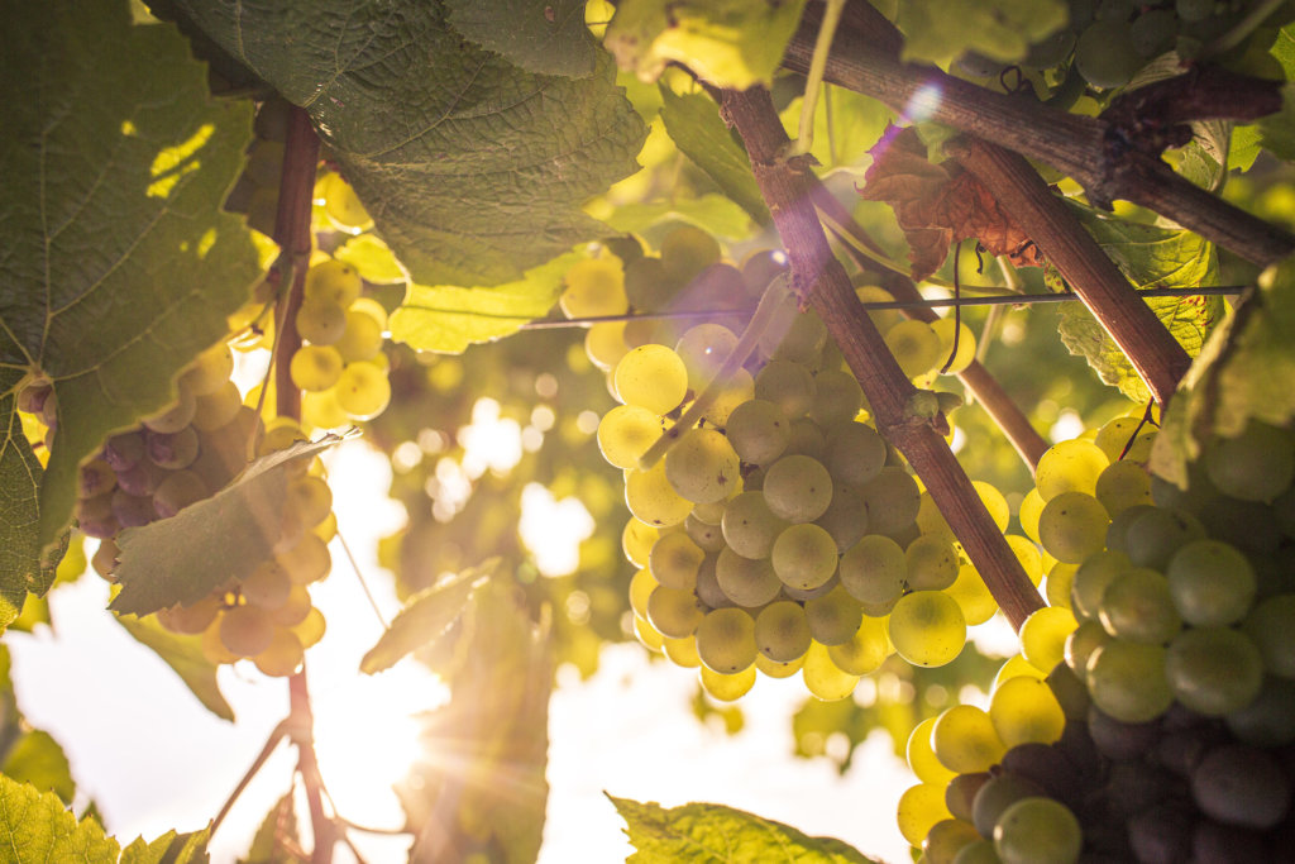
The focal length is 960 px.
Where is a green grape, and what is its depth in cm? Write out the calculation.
Location: (1214, 669)
Opposite edges: (1165, 657), (1262, 682)
Size in the image = √((1262 - 1165)² + (682 - 657)²) = 100 px
Physical size ≈ 1.8 cm
Distance from the camera = focal length × physical size / size in the image = 960 × 1.8 / 100 = 17.3 cm
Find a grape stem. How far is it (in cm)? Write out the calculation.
Location: (869, 347)
Opposite edges: (725, 91), (1021, 624)
Size in the image = √((1021 - 725)² + (624 - 91)²) = 610 px
Physical size ≈ 14.9 cm
Distance from the camera = focal length × physical size / size in the image = 960 × 14.9 / 610 = 23.4 cm
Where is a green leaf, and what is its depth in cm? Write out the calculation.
Location: (208, 536)
Opposite edges: (109, 606), (339, 440)
Size in the image = √((339 - 109)² + (606 - 440)²) = 284 px
Physical size ≈ 7.9 cm
Distance from the camera = focal length × physical size / size in the image = 960 × 7.9 / 284 = 26.7 cm
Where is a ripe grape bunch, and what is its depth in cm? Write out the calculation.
Location: (772, 486)
Opposite edges: (644, 257), (873, 668)
Size in the image = √((873 - 644)² + (668 - 257)²) = 470 px
Physical size ≈ 12.8 cm
Distance from the camera = focal length × physical size / size in the image = 960 × 12.8 / 470 = 26.1 cm
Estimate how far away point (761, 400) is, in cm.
25.5
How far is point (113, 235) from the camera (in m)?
0.227
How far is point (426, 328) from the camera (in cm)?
36.8
